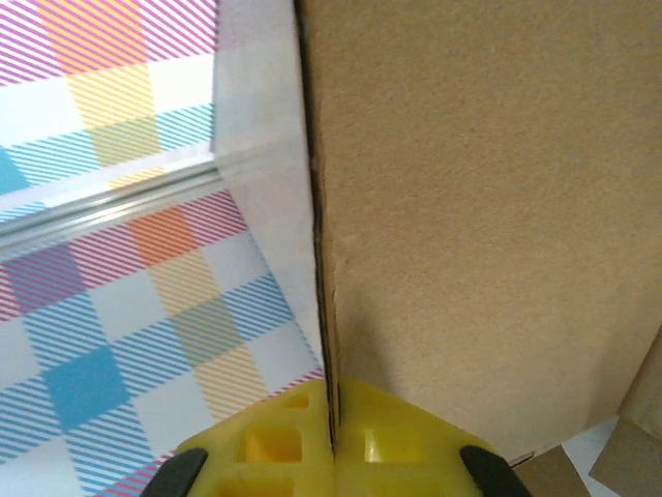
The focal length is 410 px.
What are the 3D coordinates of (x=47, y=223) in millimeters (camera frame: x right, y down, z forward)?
(-416, -40, 600)

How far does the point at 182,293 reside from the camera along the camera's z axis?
2.088ft

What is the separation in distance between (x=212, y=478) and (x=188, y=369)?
59.0 centimetres

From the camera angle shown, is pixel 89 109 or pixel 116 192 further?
pixel 116 192

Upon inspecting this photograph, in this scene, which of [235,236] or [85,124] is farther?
[235,236]

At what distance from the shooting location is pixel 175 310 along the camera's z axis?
62.4cm

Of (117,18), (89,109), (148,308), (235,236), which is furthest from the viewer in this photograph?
(235,236)

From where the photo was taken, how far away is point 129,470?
1.749ft

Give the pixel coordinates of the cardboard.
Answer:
(486, 207)

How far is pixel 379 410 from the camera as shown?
75 mm

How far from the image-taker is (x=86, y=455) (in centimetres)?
52.7

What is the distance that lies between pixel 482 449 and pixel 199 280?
631mm

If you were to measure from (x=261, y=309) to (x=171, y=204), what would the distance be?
23.4 cm

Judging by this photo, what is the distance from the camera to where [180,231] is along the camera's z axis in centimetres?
67.3

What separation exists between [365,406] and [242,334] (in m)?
0.585

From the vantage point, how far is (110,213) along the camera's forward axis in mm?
638

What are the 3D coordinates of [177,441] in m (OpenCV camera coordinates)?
(-0.207, 0.266, 0.560)

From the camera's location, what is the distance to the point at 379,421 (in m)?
0.072
